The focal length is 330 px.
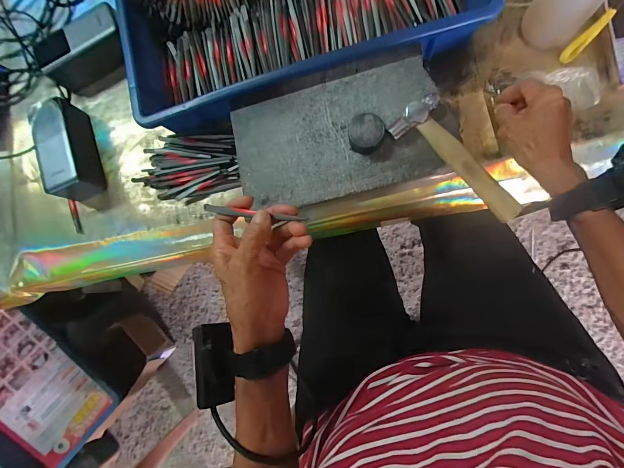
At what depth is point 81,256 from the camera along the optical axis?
485 millimetres

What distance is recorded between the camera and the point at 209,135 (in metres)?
0.436

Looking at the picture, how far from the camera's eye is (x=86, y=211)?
1.526 feet

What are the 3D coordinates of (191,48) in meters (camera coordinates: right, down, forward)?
(-0.156, -0.241, 0.425)

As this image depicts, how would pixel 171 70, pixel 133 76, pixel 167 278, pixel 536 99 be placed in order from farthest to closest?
1. pixel 167 278
2. pixel 171 70
3. pixel 133 76
4. pixel 536 99

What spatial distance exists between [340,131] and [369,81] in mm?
65

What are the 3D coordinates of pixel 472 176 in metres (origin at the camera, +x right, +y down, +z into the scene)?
(0.159, -0.057, 0.324)

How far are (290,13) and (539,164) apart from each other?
32.8 cm

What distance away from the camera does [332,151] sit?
0.365 m

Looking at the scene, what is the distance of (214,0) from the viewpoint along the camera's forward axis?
44.2cm

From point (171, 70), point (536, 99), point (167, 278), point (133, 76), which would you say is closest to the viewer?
point (536, 99)

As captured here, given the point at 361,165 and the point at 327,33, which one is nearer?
the point at 361,165

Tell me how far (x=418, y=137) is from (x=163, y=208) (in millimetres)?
338

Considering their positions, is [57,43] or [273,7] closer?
[273,7]

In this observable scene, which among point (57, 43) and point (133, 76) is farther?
point (57, 43)

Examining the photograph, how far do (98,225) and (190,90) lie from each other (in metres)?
0.230

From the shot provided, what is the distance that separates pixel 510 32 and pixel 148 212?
51.8cm

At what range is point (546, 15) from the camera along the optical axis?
36.0 centimetres

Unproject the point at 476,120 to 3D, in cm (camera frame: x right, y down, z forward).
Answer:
(20.0, -13.9, 39.8)

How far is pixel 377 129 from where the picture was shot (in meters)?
0.339

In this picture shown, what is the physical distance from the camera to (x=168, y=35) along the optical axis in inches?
17.09

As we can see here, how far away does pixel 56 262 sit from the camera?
462 mm

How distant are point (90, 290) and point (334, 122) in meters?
0.860
